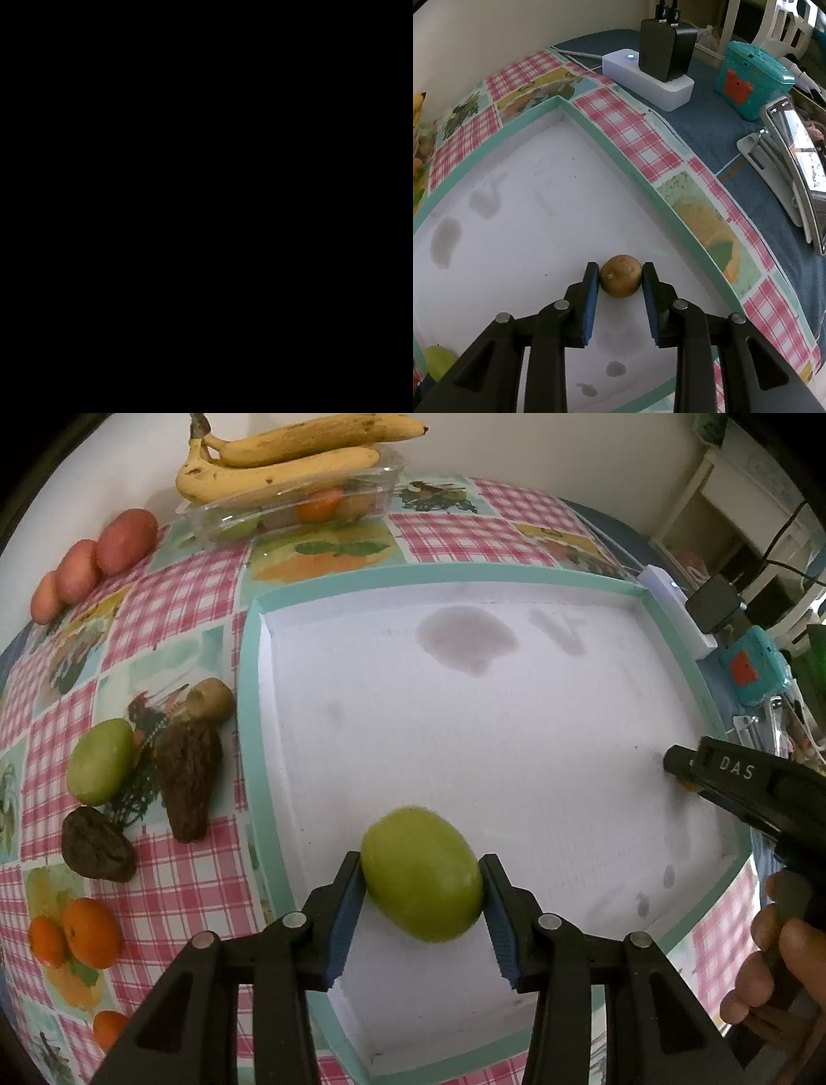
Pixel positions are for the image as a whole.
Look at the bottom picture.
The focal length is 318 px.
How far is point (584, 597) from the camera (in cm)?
18.5
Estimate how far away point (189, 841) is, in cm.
11.2
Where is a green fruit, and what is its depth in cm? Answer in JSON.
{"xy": [422, 874], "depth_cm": 9.0}
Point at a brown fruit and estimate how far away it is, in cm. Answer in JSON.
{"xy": [210, 700], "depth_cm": 12.2}
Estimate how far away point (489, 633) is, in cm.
16.9
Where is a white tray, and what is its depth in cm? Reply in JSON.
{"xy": [517, 732], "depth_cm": 15.3}
